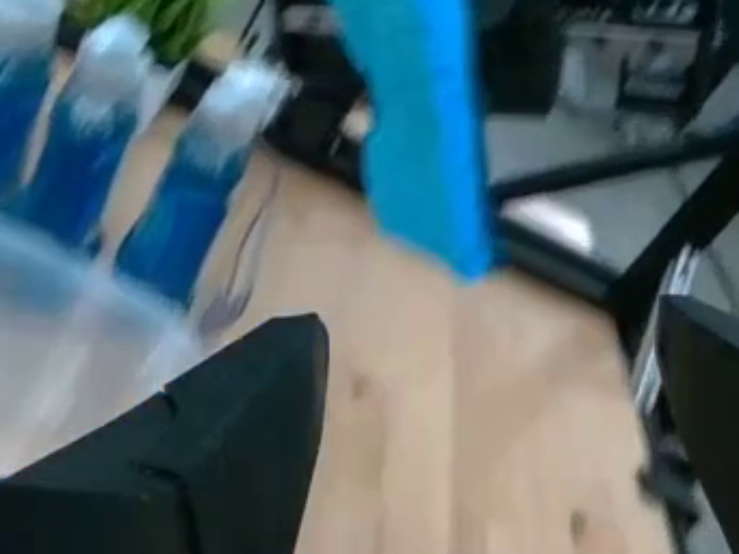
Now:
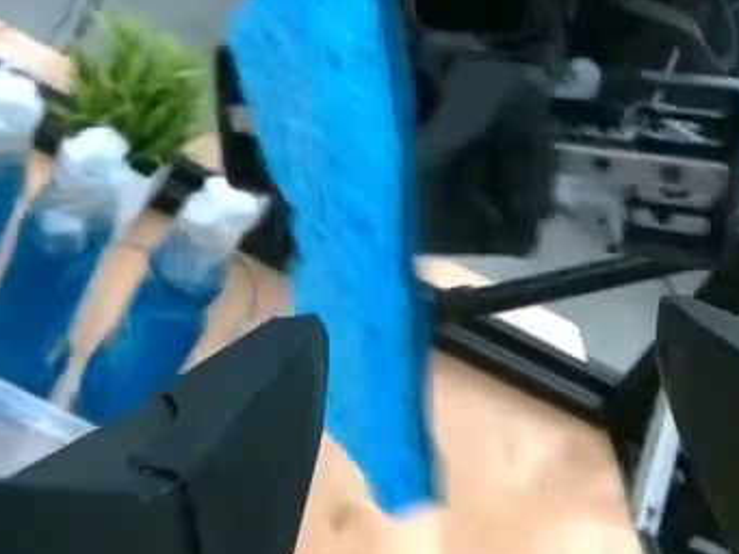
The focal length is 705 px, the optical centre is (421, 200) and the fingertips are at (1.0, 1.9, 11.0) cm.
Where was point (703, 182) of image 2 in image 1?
[679, 54]
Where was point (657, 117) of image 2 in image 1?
[643, 2]
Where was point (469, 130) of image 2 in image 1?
[493, 18]
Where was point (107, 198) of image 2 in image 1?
[131, 88]
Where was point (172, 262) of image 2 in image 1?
[196, 149]
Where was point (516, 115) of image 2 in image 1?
[531, 5]
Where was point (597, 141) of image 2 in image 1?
[593, 22]
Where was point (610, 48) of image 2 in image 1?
out of view
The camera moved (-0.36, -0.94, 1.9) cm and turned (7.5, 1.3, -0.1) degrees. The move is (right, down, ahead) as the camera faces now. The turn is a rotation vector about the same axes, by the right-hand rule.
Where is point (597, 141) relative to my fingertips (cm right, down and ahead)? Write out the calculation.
Same point in image 1: (593, 22)
Lens distortion: small
With the camera's turn undone = (593, 22) rotated by (-7.5, -1.3, 0.1) degrees = (572, 118)
Parallax in x = 572 - 597 = -25 px
Pixels from centre = 572 - 421 = 151 px
Depth = (focal length * move right - pixels from centre * move ahead) / parallax = (705 * (-0.36) - 151 * 1.9) / (-25) = (-253.8 - 286.9) / (-25) = -540.7 / (-25) = 21.6 cm
Right of the camera = (x - centre x) * depth / focal length = (597 - 421) * 21.6 / 705 = 5.4 cm
Down from the camera = (y - centre y) * depth / focal length = (141 - 200) * 21.6 / 705 = -1.8 cm
Offset = (right, down, depth) - fingertips = (5.4, -1.8, 21.6) - (1.0, 1.9, 11.0) = (4.4, -3.7, 10.6) cm
Would closing now pinch that exact spot? no
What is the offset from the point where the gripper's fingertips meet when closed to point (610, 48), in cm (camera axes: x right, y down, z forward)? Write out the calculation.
Same point in image 1: out of view, so can't triangulate
Estimated depth: about 27.3 cm
Right of the camera = (x - centre x) * depth / focal length = (610 - 421) * 27.3 / 705 = 7.3 cm
Down from the camera = (y - centre y) * depth / focal length = (48 - 200) * 27.3 / 705 = -5.9 cm
Offset = (right, down, depth) - fingertips = (7.3, -5.9, 27.3) - (1.0, 1.9, 11.0) = (6.3, -7.8, 16.3) cm
Would closing now pinch that exact spot? no
